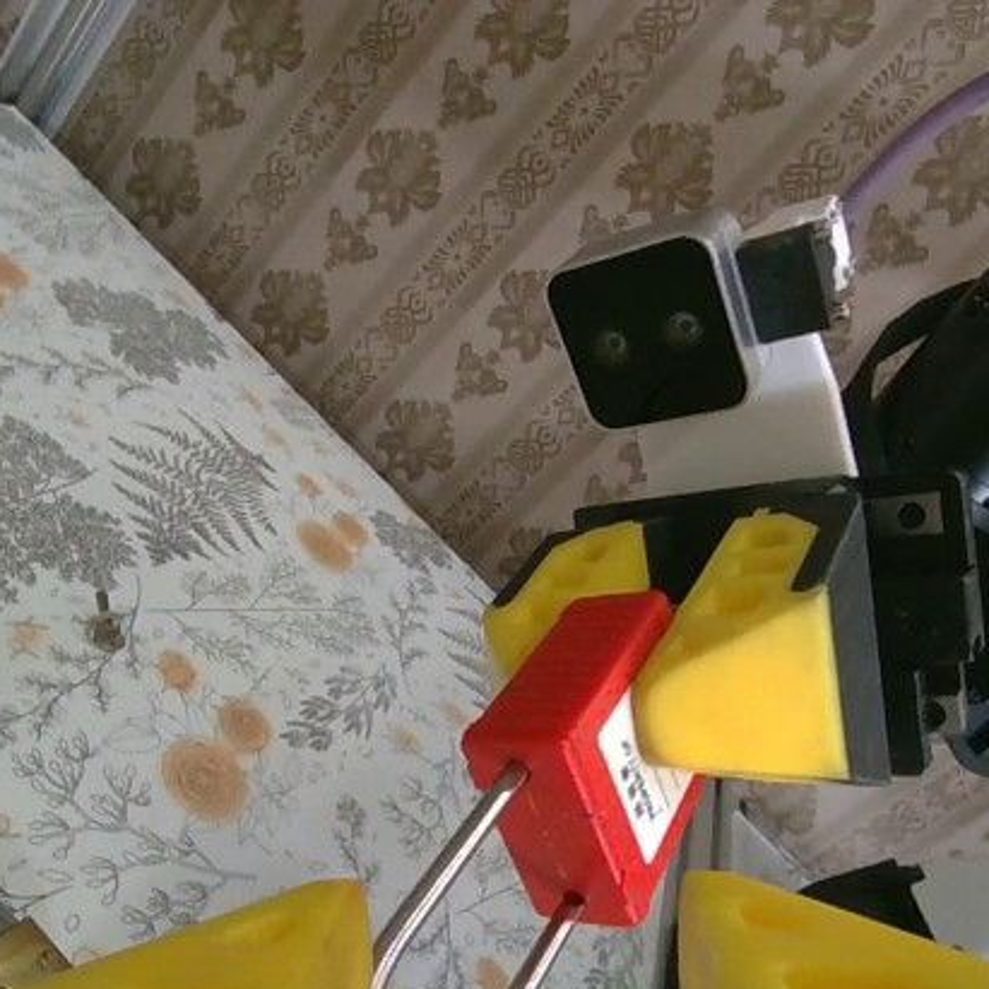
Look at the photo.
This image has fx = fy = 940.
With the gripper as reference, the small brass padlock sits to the left.
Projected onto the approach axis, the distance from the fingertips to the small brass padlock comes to 13.0 centimeters.
